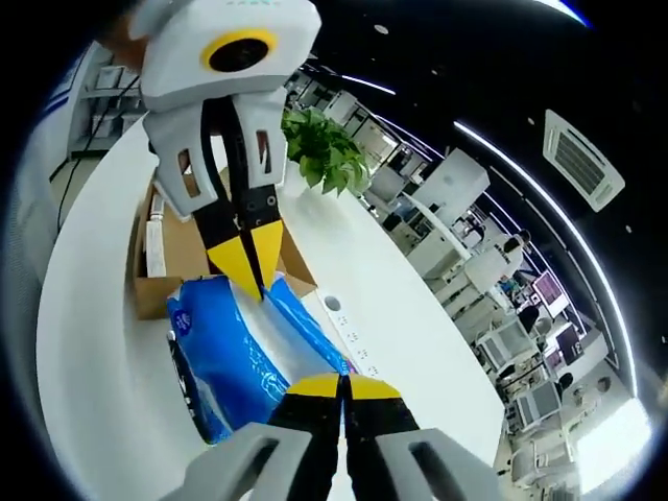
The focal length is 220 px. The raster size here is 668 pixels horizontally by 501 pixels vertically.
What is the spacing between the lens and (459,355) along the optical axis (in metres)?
0.676

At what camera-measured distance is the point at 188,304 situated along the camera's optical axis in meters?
0.108

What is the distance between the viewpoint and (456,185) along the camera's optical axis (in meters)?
4.652

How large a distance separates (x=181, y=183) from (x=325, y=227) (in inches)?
25.24

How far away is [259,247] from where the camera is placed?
0.118 metres

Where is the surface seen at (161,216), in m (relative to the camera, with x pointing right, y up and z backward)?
(-0.337, 0.099, -0.295)

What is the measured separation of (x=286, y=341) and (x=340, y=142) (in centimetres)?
62.5

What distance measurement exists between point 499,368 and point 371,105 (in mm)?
6930

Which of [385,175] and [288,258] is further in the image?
[385,175]

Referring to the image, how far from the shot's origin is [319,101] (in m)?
5.268

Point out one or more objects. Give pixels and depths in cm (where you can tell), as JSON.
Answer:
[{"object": "brown cardboard shoe box", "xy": [172, 255], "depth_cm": 29.8}, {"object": "desk", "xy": [406, 344], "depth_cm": 53.4}, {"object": "green potted plant", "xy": [326, 151]}]

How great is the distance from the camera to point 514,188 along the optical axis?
3813 millimetres

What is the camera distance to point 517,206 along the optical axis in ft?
14.202

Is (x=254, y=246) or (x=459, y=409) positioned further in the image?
(x=459, y=409)

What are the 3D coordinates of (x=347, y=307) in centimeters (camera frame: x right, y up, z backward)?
(0.9, -8.5, -49.9)

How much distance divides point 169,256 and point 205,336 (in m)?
0.297

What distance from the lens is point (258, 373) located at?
0.339ft

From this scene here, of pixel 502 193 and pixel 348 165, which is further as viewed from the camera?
pixel 502 193
